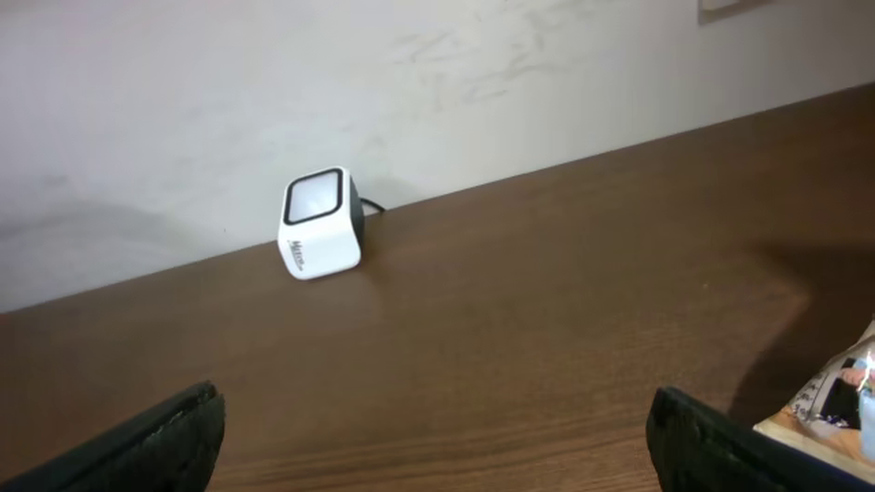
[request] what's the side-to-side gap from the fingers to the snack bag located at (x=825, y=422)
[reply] right by 17.8 cm
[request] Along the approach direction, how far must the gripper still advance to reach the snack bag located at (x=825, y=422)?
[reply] 7.9 cm
